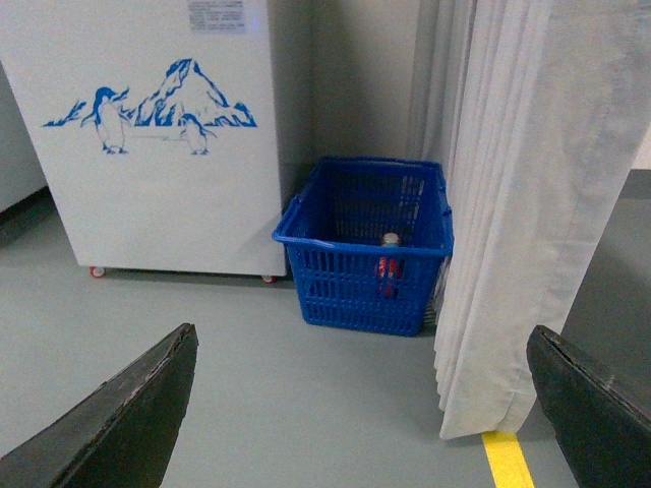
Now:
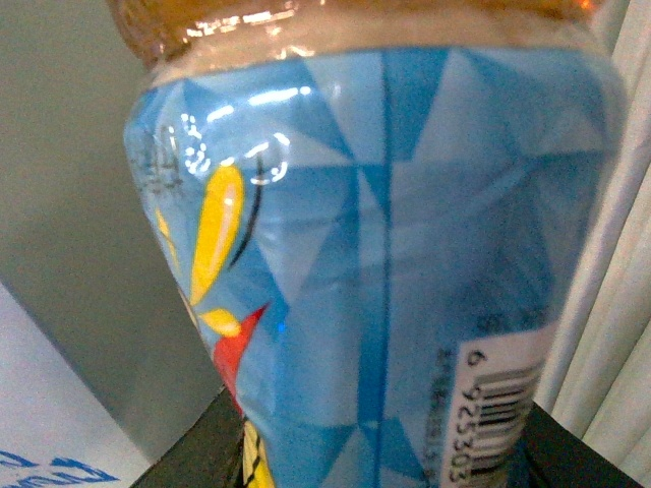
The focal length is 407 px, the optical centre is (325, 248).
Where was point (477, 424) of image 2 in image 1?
moved
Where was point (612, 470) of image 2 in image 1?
on the gripper
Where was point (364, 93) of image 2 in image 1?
out of view
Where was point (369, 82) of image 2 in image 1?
out of view
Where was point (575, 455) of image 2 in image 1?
on the gripper
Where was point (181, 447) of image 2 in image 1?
on the gripper
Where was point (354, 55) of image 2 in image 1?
out of view
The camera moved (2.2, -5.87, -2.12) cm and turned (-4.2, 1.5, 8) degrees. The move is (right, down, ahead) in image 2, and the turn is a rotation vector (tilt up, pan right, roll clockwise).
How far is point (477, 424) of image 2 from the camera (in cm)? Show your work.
Match in image 1: it moved, so can't triangulate
Depth ≈ 6.6 cm
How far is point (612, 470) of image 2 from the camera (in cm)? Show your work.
Match in image 1: it moves with the camera, so can't triangulate
Depth ≈ 6.1 cm
